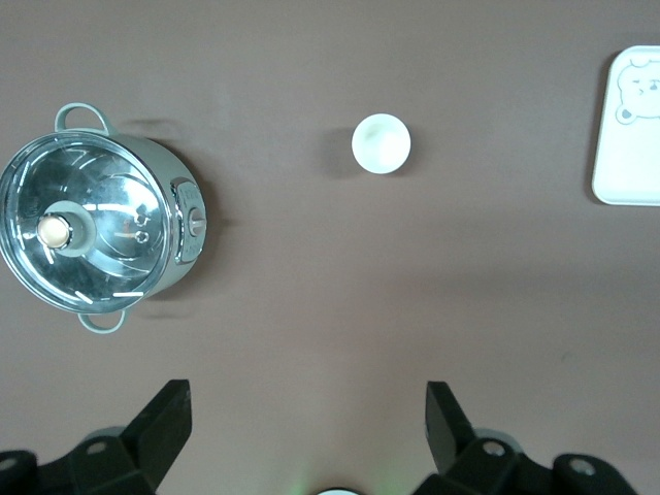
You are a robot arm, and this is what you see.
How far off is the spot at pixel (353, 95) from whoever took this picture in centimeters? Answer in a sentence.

The scene depth at the spot at pixel (353, 95) is 60.0 centimeters.

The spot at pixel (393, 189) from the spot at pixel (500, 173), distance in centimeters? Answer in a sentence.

In the real scene, the spot at pixel (393, 189) and the spot at pixel (500, 173) are separated by 16.5 centimeters, point to point.

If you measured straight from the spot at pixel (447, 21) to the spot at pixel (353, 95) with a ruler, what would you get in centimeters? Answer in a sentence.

As the crow flies, the spot at pixel (447, 21) to the spot at pixel (353, 95) is 16.9 centimeters.

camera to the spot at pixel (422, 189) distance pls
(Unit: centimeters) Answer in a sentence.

The scene depth at the spot at pixel (422, 189) is 62.0 centimeters.

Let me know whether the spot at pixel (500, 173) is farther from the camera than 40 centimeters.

yep

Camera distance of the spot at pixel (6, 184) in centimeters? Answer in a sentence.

Seen from the camera, the spot at pixel (6, 184) lies at a depth of 51.4 centimeters.

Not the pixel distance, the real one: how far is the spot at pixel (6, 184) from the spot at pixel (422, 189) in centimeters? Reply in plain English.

Straight-line distance, the spot at pixel (6, 184) to the spot at pixel (422, 189): 57.2 centimeters.

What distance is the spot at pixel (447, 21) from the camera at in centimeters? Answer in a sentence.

The estimated depth of the spot at pixel (447, 21) from the camera is 57.4 centimeters.

